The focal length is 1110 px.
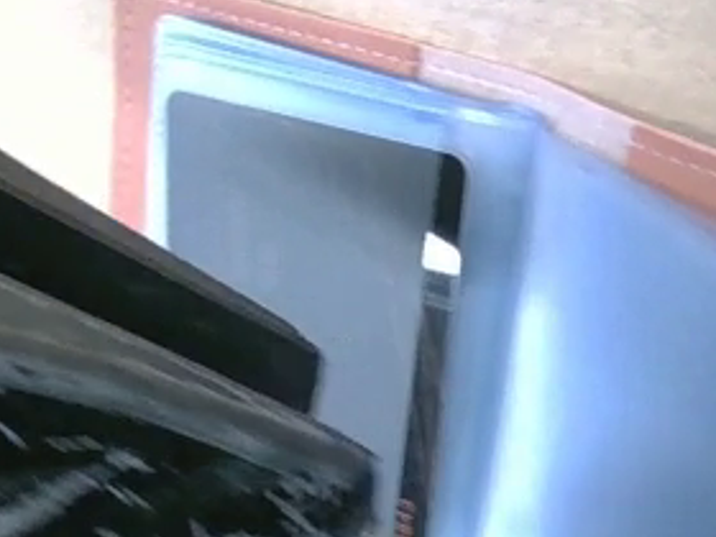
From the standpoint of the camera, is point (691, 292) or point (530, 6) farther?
point (530, 6)

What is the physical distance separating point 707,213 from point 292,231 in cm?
6.6

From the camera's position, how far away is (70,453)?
96mm

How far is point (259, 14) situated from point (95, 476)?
0.354ft

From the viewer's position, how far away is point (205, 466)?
0.105 metres

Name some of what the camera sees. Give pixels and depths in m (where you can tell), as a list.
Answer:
- pocket window [305,280]
- pale blue leaf [645,433]: 0.145 m

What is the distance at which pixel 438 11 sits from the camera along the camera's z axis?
0.558 ft

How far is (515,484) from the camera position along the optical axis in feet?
0.542

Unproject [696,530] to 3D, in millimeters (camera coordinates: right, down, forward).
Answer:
(45, 35, 141)

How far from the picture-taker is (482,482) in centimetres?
17.0

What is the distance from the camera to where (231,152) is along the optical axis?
0.590 ft

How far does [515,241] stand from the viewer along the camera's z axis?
6.24 inches

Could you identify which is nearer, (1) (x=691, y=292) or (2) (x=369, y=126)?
(1) (x=691, y=292)

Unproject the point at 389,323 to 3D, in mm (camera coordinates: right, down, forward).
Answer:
(5, 9, 170)

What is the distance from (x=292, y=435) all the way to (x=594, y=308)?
0.057 metres

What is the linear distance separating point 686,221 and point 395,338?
0.166ft

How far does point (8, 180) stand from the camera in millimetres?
107

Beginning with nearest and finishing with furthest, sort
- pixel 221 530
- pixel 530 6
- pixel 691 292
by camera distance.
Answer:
pixel 221 530 < pixel 691 292 < pixel 530 6
